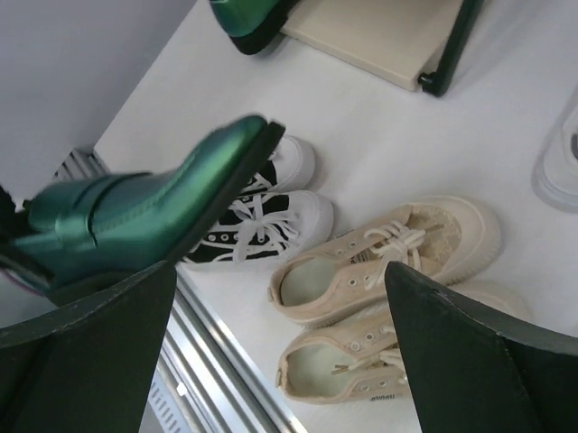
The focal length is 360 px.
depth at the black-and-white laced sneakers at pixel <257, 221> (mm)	435
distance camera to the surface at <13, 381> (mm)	60
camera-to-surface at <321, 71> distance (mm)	535
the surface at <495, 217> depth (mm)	348
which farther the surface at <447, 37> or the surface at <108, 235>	surface at <447, 37>
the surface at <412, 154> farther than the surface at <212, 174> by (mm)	229
